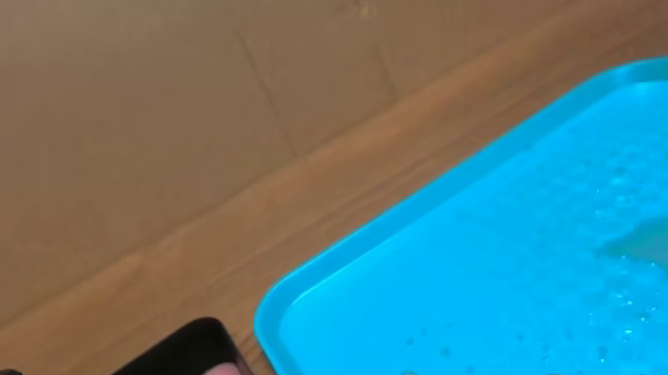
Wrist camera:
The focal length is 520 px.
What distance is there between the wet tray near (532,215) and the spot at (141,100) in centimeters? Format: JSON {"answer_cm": 41.2}
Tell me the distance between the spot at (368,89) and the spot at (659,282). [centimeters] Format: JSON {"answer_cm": 41.9}
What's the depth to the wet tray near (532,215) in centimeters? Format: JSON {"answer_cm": 37.7}
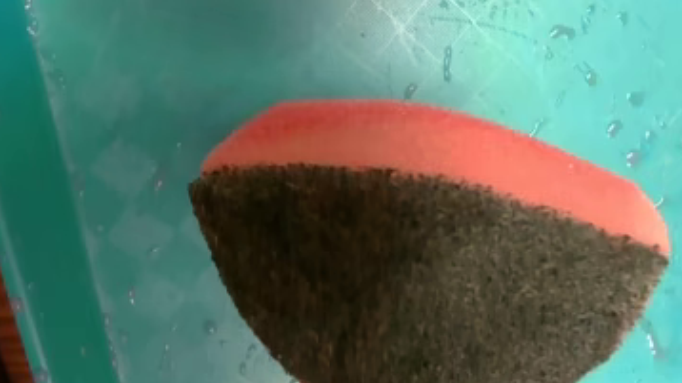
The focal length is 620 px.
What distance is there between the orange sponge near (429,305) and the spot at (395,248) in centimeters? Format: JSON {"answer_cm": 0.8}
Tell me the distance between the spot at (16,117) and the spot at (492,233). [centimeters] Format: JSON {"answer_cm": 12.0}
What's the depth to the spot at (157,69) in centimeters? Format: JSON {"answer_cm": 15.2}
